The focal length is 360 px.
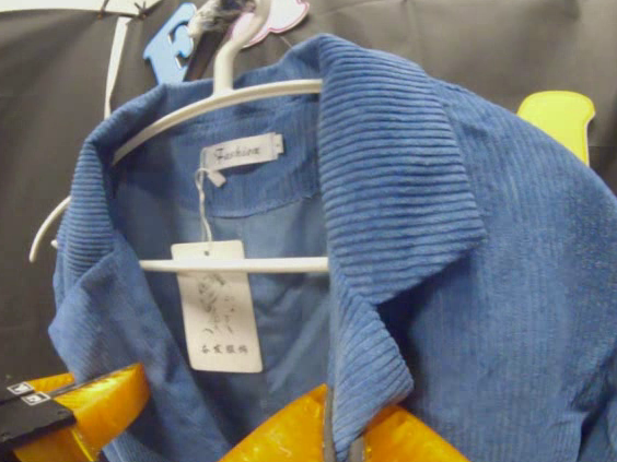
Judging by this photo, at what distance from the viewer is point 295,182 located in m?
0.173

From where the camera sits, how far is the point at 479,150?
0.121m

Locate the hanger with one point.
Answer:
(233,265)

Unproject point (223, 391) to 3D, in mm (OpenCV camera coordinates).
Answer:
(-59, 121, 207)

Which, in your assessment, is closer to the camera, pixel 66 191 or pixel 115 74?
pixel 66 191

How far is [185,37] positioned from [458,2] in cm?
70.5

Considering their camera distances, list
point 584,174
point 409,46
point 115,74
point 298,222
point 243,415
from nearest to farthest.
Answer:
point 584,174, point 298,222, point 243,415, point 409,46, point 115,74

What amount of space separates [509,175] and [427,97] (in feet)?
0.153

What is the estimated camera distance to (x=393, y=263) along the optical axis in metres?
0.115

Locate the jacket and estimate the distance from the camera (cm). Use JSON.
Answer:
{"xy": [512, 286], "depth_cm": 11.5}

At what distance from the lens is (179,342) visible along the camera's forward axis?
0.682 feet

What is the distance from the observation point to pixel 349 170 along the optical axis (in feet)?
0.391

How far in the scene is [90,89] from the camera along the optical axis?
85.7 cm

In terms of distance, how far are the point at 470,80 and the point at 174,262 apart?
1.856ft

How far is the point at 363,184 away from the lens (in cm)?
11.7

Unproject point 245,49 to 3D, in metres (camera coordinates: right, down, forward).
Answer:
(-0.159, -0.493, 0.727)

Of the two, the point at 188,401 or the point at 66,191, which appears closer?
the point at 188,401

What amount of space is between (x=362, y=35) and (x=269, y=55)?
0.216m

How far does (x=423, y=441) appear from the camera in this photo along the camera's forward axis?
8.5cm
